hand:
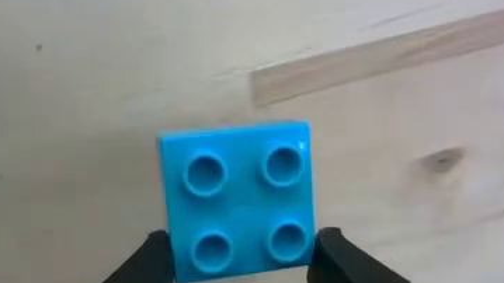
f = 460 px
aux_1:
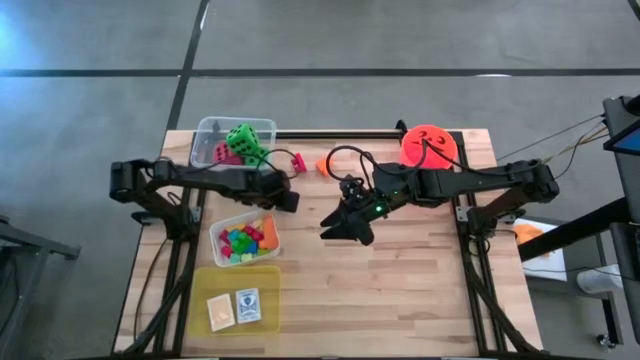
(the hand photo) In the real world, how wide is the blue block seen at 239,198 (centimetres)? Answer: Around 3.1 centimetres.
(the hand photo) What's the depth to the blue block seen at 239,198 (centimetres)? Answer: Around 9.4 centimetres.
